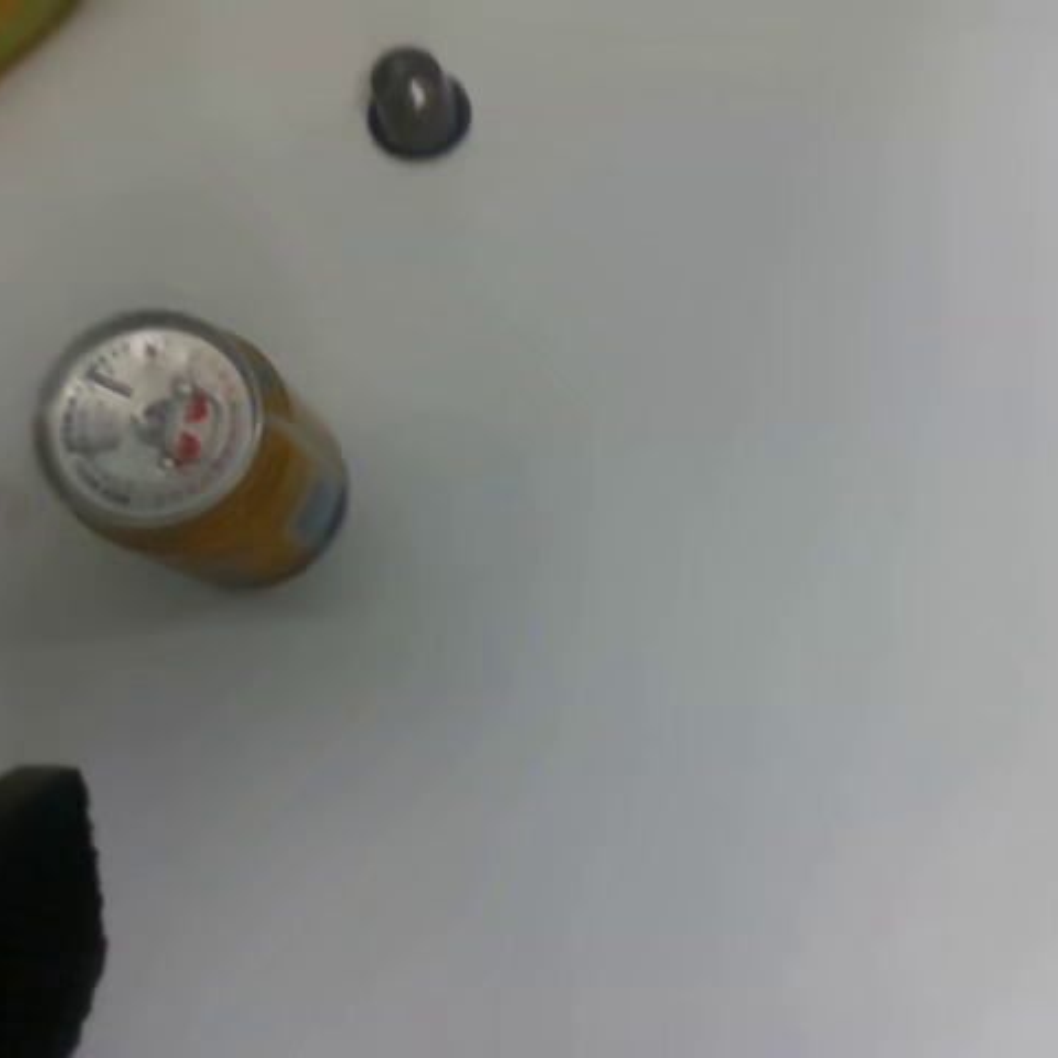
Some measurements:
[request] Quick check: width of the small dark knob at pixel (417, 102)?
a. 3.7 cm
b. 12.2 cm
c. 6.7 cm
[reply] a
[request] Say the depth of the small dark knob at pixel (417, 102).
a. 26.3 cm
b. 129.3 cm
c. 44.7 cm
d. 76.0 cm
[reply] c
